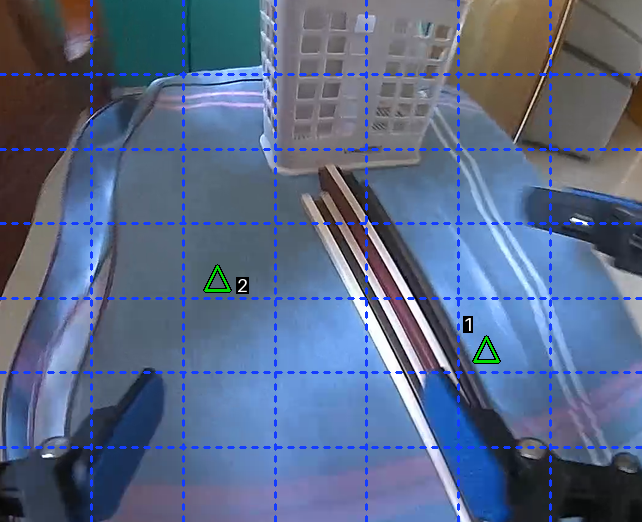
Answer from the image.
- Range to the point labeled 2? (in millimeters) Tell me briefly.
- Approximately 199 mm.
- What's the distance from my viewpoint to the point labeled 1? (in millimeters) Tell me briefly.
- Looks like 194 mm.
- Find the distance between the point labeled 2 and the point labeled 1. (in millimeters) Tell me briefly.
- About 156 mm.
